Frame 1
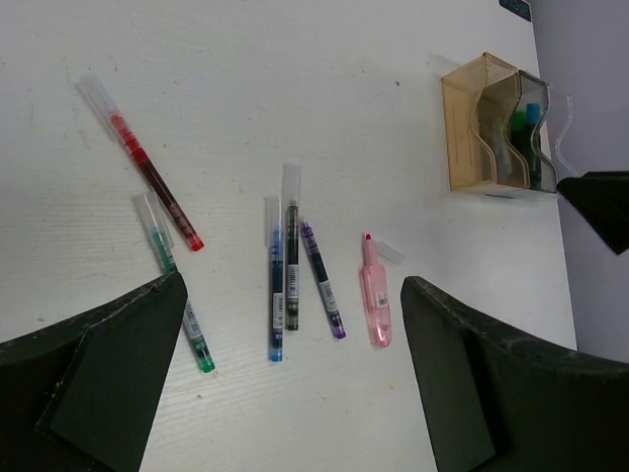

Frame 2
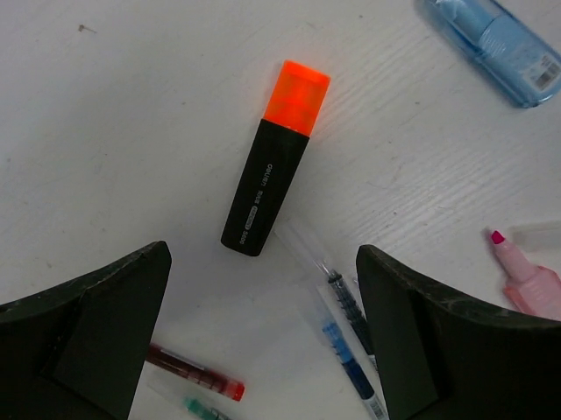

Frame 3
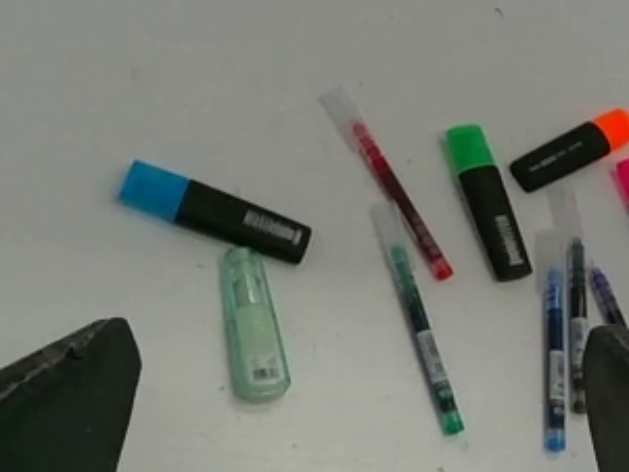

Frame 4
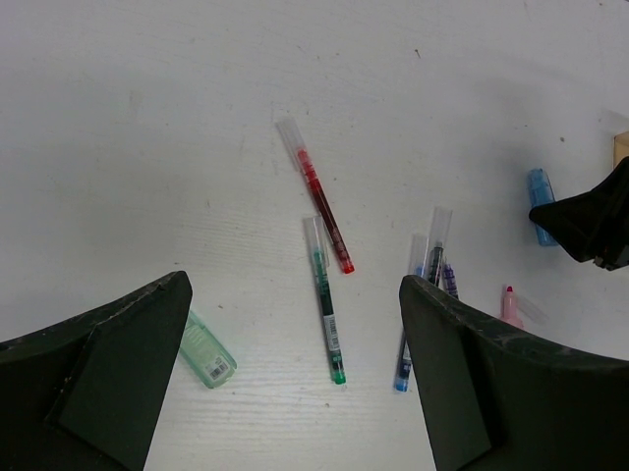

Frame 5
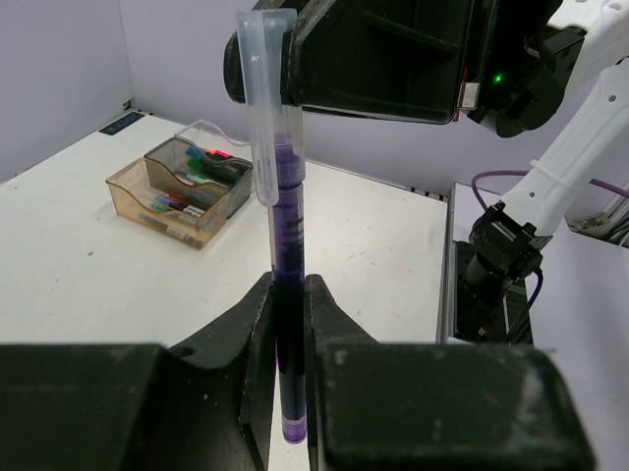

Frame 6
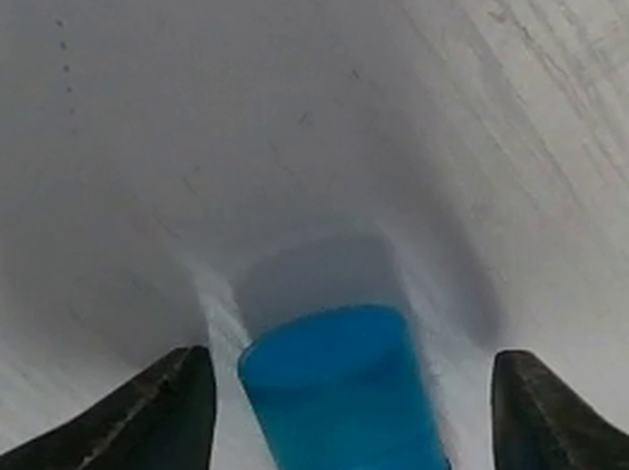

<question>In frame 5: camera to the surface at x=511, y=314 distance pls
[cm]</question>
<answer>About 54.6 cm from the camera.</answer>
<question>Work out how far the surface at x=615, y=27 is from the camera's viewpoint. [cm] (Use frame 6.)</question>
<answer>12.7 cm from the camera.</answer>
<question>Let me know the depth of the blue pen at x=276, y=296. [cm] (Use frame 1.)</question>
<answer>It's about 33.8 cm away.</answer>
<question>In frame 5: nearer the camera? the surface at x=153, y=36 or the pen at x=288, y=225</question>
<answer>The pen at x=288, y=225 is closest.</answer>
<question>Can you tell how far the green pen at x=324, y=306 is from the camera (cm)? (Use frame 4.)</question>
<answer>Somewhere near 32.1 cm.</answer>
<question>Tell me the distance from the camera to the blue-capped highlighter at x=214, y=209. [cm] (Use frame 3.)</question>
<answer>The blue-capped highlighter at x=214, y=209 sits about 45.4 cm away.</answer>
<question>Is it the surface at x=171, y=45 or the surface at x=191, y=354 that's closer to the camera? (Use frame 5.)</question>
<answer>The surface at x=191, y=354, by the look of it.</answer>
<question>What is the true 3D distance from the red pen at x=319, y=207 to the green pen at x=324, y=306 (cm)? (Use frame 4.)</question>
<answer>Around 8.4 cm.</answer>
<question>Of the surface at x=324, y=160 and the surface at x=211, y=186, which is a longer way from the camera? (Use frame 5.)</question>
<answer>Farther: the surface at x=324, y=160</answer>
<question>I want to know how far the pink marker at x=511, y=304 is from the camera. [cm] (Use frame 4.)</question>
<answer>I'd say 38.9 cm.</answer>
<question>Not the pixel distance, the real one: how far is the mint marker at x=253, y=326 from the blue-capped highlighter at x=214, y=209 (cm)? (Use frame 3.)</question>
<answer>They're about 7.0 cm apart.</answer>
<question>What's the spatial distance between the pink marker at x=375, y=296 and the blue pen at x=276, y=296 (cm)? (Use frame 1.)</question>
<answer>My estimate is 12.1 cm.</answer>
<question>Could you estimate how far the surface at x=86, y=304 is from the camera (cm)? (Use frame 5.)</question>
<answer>About 47.1 cm.</answer>
